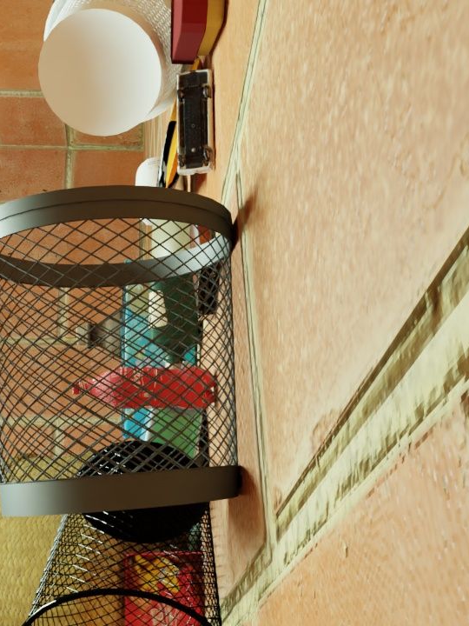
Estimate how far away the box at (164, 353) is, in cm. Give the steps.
Edge pixels: (147, 285), (147, 432)
True size ≈ 18.6 cm
Size in pixels = 432 - 285 = 147 px
Focal length ≈ 800 px
Distance from the camera = focal length × true size / size in pixels = 800 × 18.6 / 147 = 101.2 cm
